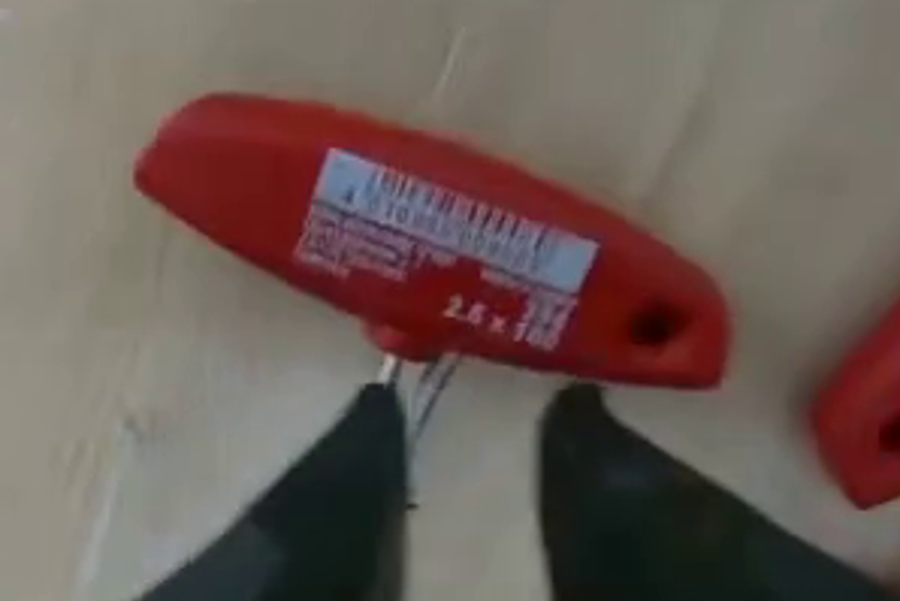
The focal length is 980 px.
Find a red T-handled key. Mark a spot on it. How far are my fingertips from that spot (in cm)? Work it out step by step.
Where the fingertips would meet: pixel (480, 436), depth ~ 11.0 cm
Red T-handled key: pixel (430, 279), depth ~ 11.1 cm
Ahead = object depth - fingertip depth = 11.1 - 11.0 = 0.1 cm
Right of the fingertips ~ -0.6 cm
Down from the fingertips ~ -1.7 cm
Distance = sqrt(ahead**2 + right**2 + down**2) = sqrt(0.1**2 + (-0.6)**2 + (-1.7)**2) = 1.8 cm
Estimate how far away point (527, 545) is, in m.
0.138
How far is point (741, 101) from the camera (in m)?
0.123
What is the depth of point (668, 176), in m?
0.125
